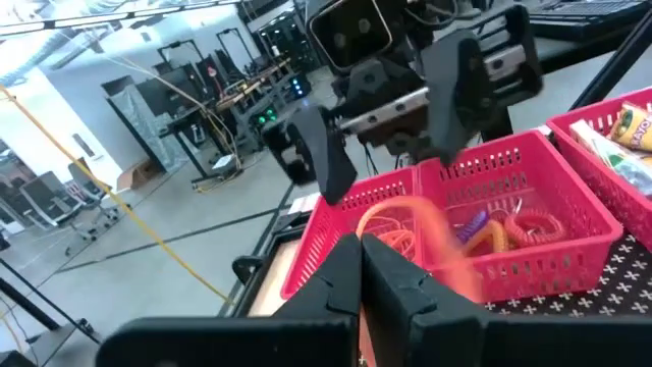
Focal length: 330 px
Query: What's the z-distance of pixel (x=111, y=68) from the camera?
a) 5.43 m
b) 10.64 m
c) 2.78 m
Result: a
Query: What's the z-distance of pixel (x=476, y=22) from the camera?
a) 0.29 m
b) 0.12 m
c) 0.45 m
d) 0.18 m
Result: d
Query: What's the z-distance of pixel (x=212, y=135) from the camera?
a) 4.63 m
b) 2.70 m
c) 7.93 m
Result: a
Query: What's the z-distance of the packet at (x=635, y=126) from the camera?
a) 0.18 m
b) 0.26 m
Result: b
Query: What's the z-distance of pixel (x=85, y=90) from the camera?
a) 5.30 m
b) 2.65 m
Result: a
Query: What's the z-distance of pixel (x=222, y=255) from the camera?
a) 1.59 m
b) 0.95 m
c) 2.65 m
d) 4.42 m
Result: c
Query: How far from the camera would you say pixel (x=324, y=112) is?
a) 0.12 m
b) 0.07 m
c) 0.04 m
d) 0.22 m
Result: d
